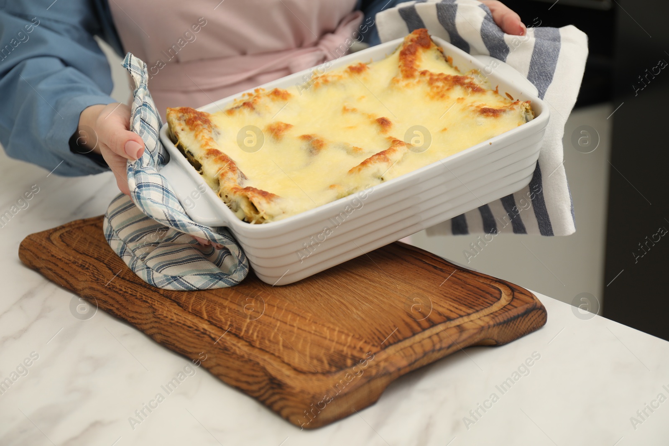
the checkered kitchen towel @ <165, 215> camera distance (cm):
69
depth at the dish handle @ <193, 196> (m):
0.72
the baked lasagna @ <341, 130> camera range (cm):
77
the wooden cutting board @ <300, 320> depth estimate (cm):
68
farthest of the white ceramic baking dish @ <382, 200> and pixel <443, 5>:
pixel <443, 5>
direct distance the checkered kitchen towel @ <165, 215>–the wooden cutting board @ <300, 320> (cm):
14
